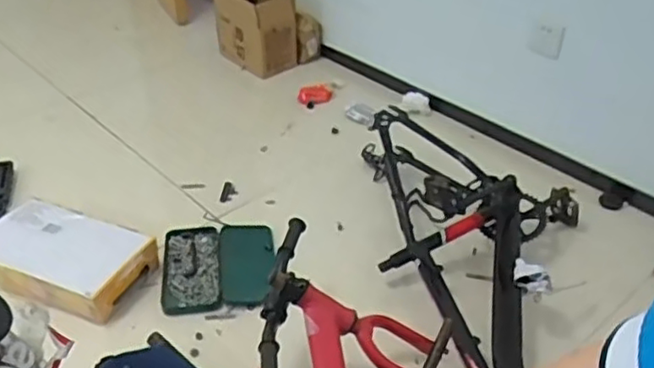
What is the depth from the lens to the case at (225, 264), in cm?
146.5
